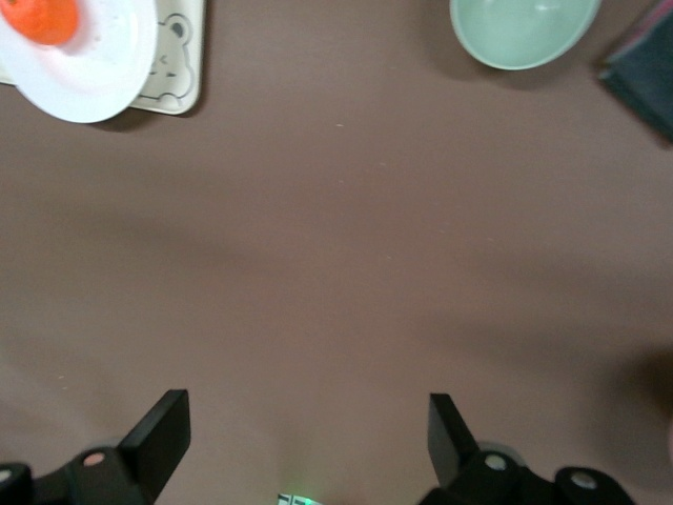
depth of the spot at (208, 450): 64.1cm.
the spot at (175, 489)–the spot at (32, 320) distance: 36.3cm.
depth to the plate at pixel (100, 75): 50.6cm.
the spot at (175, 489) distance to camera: 68.0cm.
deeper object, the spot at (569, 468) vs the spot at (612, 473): The spot at (612, 473).
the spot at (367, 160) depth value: 46.9cm.
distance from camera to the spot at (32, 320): 64.2cm.
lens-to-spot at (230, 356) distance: 58.1cm.
